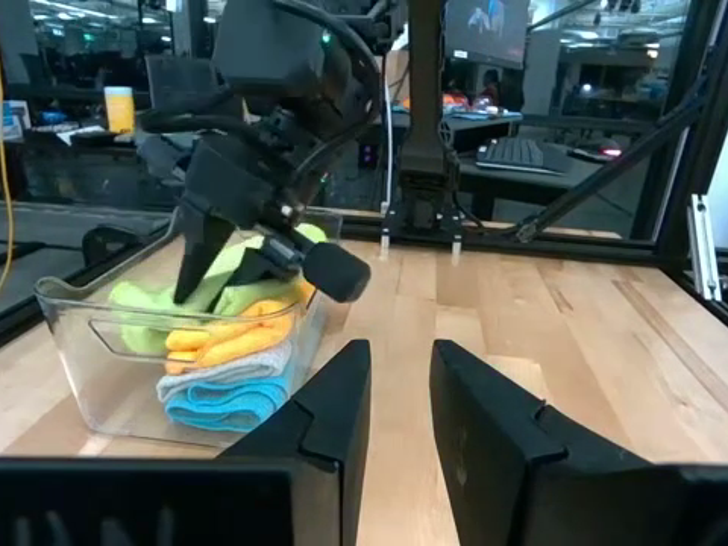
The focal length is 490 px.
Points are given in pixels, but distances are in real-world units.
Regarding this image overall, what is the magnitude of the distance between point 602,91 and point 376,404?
290.7cm

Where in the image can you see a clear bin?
(97, 378)

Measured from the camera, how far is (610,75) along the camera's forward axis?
8.893ft

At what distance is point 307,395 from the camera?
0.075 meters

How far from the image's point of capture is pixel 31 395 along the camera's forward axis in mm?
370

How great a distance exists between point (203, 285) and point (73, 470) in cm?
34.9

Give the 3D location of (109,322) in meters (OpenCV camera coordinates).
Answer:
(-0.163, 0.032, 0.310)

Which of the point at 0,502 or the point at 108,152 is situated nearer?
the point at 0,502

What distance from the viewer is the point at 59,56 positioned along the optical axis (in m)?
3.117

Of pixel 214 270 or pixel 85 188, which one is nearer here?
pixel 214 270

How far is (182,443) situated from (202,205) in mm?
163

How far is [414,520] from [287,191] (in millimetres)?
214

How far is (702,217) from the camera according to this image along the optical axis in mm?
692

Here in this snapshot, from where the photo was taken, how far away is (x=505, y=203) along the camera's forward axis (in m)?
1.137

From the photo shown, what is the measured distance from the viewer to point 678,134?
2.294ft

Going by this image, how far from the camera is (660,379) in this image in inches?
17.91

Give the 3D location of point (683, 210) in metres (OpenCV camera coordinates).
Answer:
(0.465, -0.092, 0.716)

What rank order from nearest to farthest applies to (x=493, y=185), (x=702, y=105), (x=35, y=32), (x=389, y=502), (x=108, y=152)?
(x=389, y=502)
(x=702, y=105)
(x=493, y=185)
(x=108, y=152)
(x=35, y=32)
